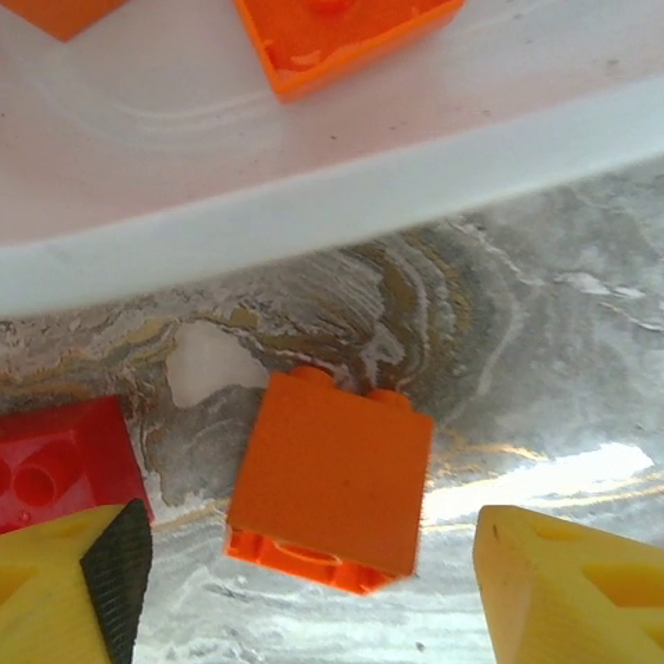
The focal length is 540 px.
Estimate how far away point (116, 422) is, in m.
0.11
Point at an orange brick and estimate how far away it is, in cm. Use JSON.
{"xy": [331, 477], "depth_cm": 9.7}
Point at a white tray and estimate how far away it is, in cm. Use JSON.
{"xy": [404, 180], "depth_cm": 4.5}
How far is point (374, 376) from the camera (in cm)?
11.2
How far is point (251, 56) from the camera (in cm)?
9.3
